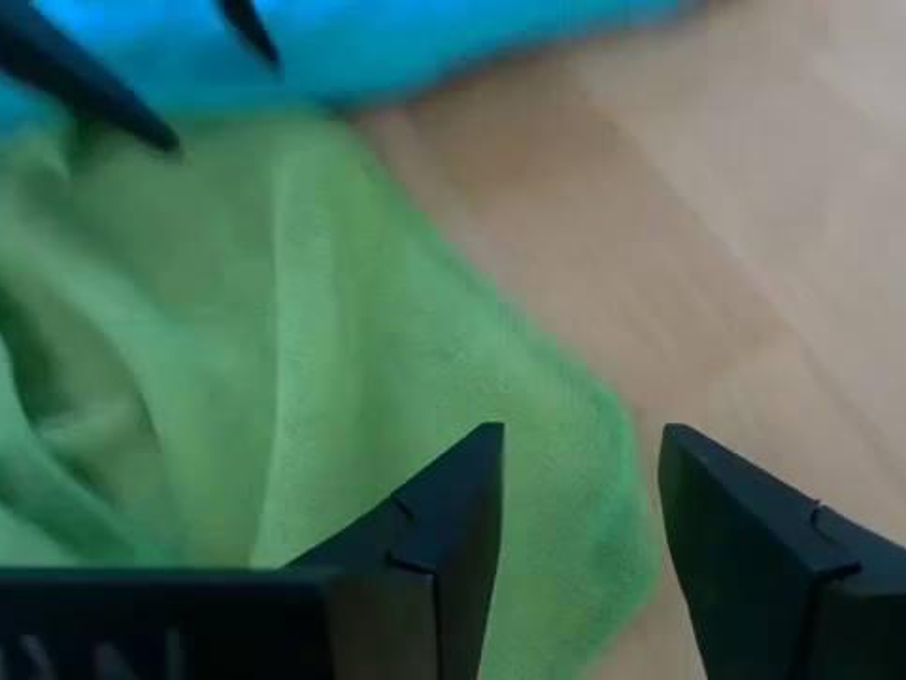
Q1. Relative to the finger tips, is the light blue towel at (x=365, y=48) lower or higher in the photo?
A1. Higher

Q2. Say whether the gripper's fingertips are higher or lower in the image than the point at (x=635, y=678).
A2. Higher

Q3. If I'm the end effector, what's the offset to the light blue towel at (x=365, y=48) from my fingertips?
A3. 0.057 m to the left; 0.076 m up; 0.092 m forward

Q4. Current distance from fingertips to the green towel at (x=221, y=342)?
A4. About 0.126 m

